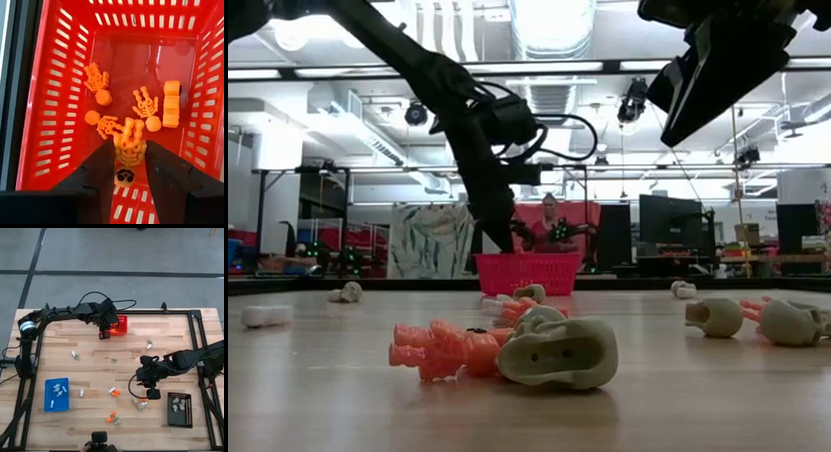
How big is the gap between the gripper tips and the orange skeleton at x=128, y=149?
0.9 centimeters
